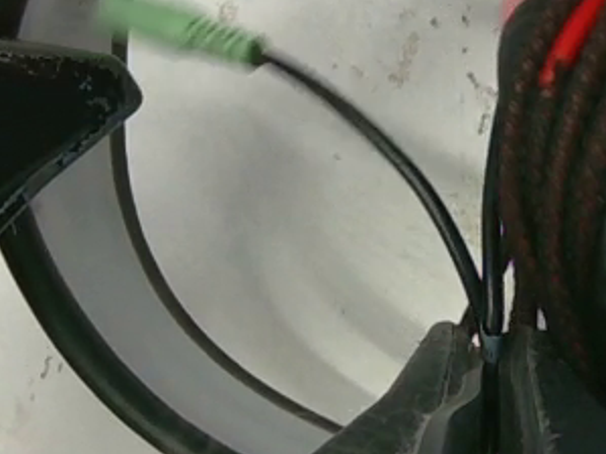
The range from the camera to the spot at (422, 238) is 9.7 inches.
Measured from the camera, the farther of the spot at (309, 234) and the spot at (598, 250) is the spot at (309, 234).
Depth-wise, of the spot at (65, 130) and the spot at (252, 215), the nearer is the spot at (65, 130).
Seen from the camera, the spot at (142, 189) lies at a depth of 11.6 inches.
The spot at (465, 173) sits 9.5 inches from the camera.
